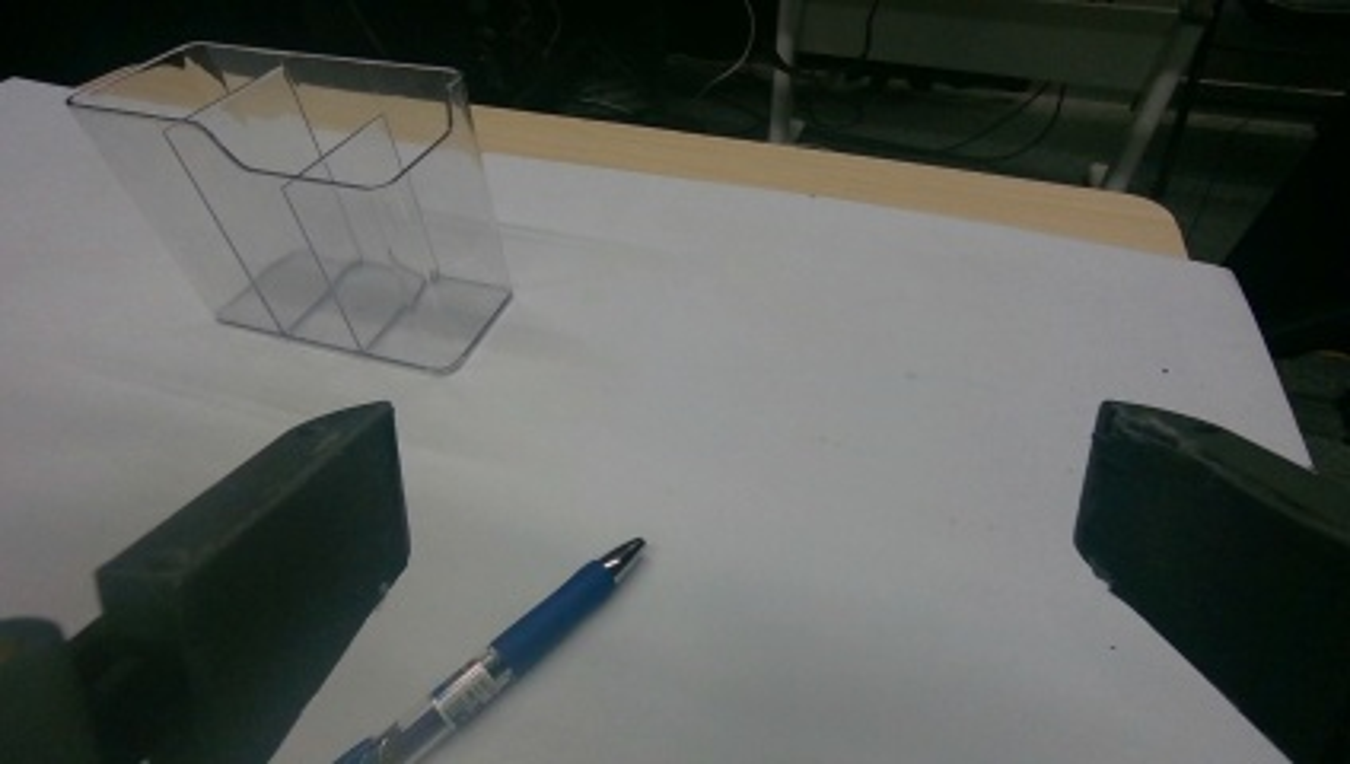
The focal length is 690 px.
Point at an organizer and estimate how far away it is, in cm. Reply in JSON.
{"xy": [300, 256], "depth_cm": 25.5}
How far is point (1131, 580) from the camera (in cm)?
7.8
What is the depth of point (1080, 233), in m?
0.376
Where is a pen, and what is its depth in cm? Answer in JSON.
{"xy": [536, 631], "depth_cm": 19.5}
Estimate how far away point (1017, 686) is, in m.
0.190
